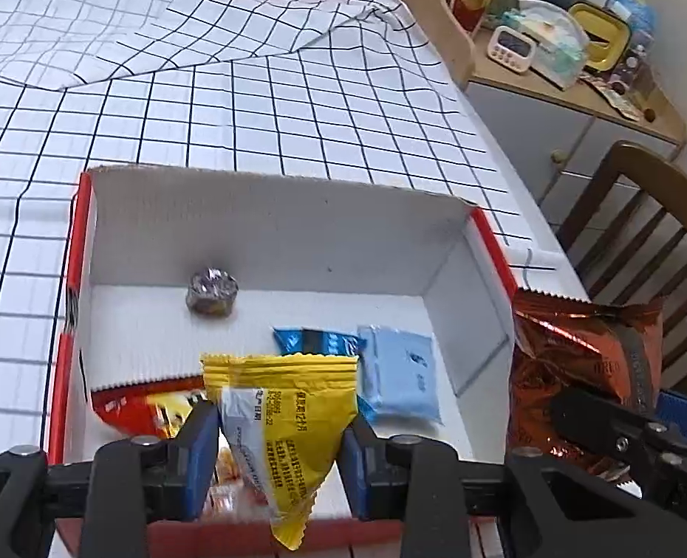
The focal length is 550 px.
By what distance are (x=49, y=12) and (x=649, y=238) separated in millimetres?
1081

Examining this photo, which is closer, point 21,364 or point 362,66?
point 21,364

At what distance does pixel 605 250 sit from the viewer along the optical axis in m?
1.000

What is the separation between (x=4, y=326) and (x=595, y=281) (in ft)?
3.400

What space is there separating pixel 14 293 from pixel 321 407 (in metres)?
0.315

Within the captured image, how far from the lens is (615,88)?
1.012 meters

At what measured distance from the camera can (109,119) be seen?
50.7 centimetres

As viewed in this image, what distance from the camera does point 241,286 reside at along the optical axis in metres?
0.413

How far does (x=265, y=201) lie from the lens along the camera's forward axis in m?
0.359

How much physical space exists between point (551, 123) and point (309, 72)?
46.1cm

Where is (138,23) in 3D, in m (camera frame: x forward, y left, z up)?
(0.650, 0.267, 0.346)

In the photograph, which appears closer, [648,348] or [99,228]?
[648,348]

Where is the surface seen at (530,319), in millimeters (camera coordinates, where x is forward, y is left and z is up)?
(191, -68, -14)

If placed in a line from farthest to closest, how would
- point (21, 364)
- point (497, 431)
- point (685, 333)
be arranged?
point (685, 333) → point (497, 431) → point (21, 364)

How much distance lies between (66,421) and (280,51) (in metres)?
0.614

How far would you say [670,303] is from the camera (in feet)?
3.090

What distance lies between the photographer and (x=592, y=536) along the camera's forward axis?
0.066 m

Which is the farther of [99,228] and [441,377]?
[441,377]

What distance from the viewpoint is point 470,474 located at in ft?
0.314

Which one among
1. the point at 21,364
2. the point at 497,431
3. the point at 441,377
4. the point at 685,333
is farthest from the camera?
the point at 685,333

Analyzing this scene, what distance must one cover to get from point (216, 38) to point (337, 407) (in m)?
0.668

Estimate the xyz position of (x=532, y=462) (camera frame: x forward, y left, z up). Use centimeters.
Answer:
(9.3, -3.5, -3.3)

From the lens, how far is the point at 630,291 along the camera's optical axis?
99.9 cm
